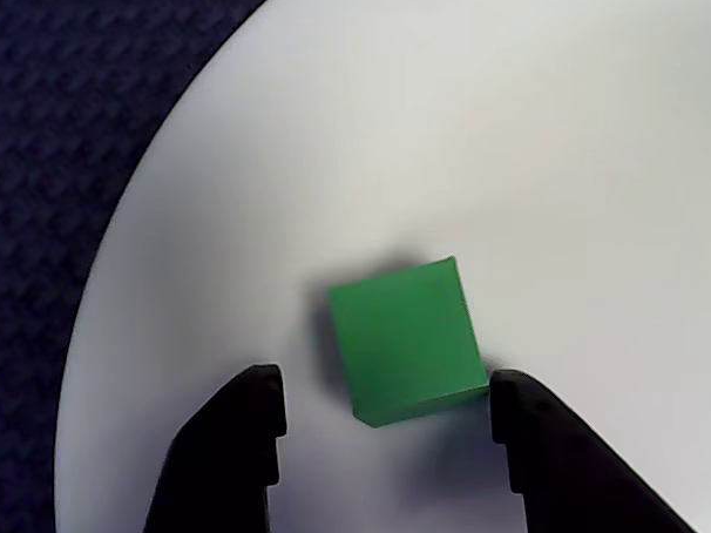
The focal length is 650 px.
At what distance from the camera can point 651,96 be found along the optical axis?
122 mm

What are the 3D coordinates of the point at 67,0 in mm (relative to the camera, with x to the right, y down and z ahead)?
(-73, -64, 129)

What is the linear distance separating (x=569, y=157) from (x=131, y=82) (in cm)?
9.6

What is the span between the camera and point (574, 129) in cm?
12.2

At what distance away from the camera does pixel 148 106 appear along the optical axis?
0.431 ft

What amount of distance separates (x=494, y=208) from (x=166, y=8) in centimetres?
8.8

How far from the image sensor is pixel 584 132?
4.80 inches

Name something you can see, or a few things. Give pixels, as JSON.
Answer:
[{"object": "cube", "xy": [407, 342]}, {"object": "plate", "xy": [514, 120]}]

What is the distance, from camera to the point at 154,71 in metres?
0.132

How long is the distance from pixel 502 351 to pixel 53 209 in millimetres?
98

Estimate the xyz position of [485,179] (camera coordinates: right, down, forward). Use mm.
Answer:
(25, -17, 122)

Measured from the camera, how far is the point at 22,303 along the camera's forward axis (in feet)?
0.399

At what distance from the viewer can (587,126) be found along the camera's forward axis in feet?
0.400

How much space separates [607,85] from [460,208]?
0.042m

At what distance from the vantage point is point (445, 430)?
0.113m
